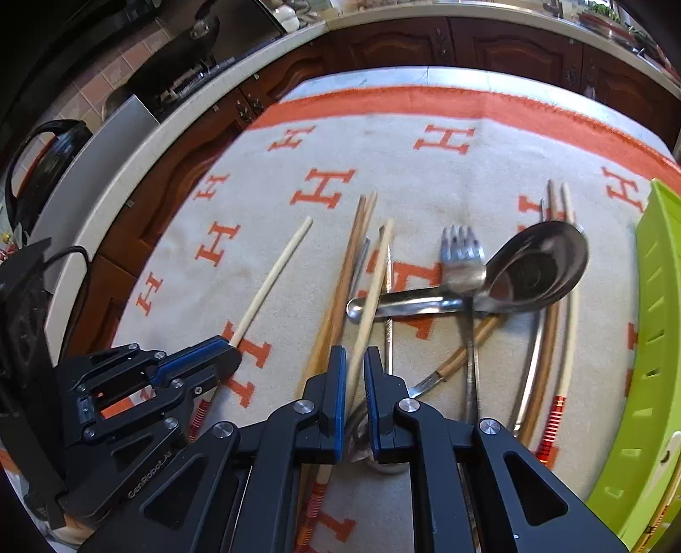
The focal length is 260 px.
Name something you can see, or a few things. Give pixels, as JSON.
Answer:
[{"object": "green tray", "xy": [651, 340]}]

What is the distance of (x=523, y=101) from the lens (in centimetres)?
18.9

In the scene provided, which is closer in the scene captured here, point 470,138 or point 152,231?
point 470,138

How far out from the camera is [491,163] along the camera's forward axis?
163 mm

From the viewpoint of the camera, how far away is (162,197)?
0.34 m

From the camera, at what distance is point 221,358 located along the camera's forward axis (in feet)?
0.46

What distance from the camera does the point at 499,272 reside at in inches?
4.31

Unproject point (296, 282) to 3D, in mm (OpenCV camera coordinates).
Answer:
(-36, -6, 169)

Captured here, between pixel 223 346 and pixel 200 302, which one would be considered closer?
pixel 223 346

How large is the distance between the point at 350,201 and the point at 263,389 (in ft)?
0.47

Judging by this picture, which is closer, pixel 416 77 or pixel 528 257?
pixel 528 257

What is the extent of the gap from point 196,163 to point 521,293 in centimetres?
52.0

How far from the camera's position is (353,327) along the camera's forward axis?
0.471ft

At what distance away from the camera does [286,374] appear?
0.14 meters

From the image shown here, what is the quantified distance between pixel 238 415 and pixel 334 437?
104 millimetres

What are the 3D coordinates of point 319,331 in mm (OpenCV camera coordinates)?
(-19, 22, 148)

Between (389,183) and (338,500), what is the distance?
0.682 feet

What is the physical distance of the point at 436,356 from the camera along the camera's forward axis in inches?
4.87
